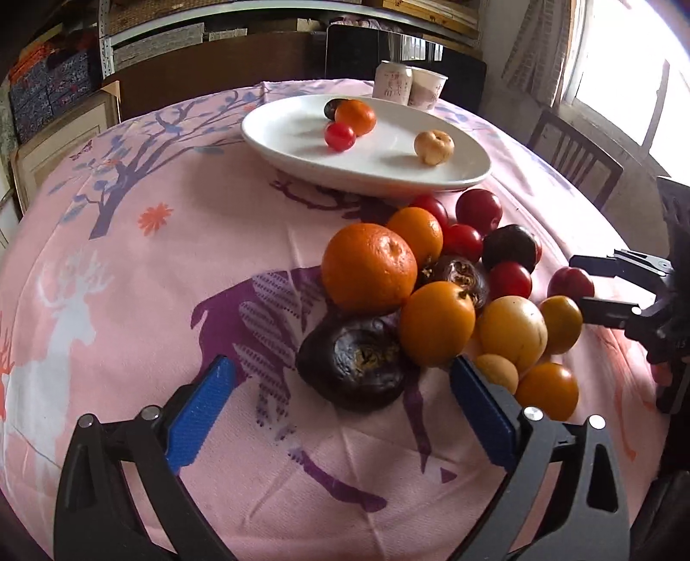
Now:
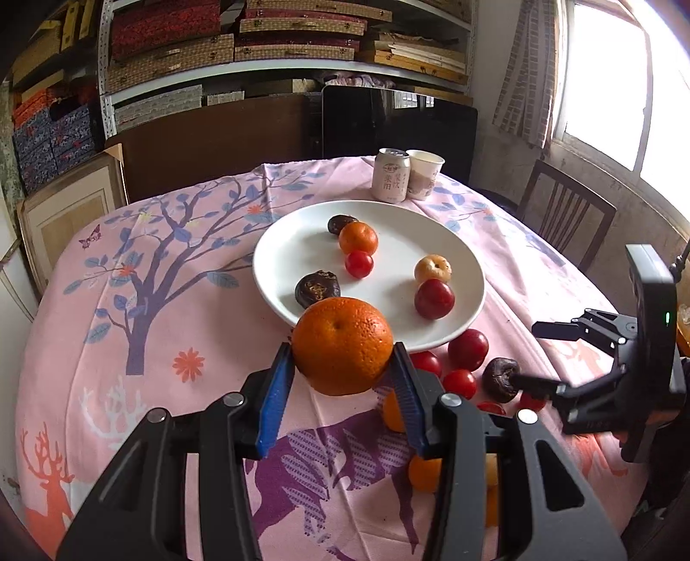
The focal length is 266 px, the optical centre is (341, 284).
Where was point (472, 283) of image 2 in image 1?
[478, 157]
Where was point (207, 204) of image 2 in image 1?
[202, 108]
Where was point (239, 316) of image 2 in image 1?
[219, 174]
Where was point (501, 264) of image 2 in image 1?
[506, 169]
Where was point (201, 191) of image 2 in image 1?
[197, 100]
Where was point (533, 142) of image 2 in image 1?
[542, 100]
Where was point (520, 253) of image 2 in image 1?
[525, 165]
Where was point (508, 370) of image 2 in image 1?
[524, 237]
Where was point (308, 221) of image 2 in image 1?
[302, 107]
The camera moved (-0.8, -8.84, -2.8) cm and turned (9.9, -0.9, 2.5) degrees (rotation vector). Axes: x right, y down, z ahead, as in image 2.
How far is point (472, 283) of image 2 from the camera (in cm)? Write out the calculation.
Same point in image 1: (478, 157)
Lens distortion: too large to triangulate
Depth ≈ 26.7 cm
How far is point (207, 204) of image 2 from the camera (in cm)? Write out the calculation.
Same point in image 1: (202, 108)
Lens distortion: too large to triangulate
Depth ≈ 41.2 cm
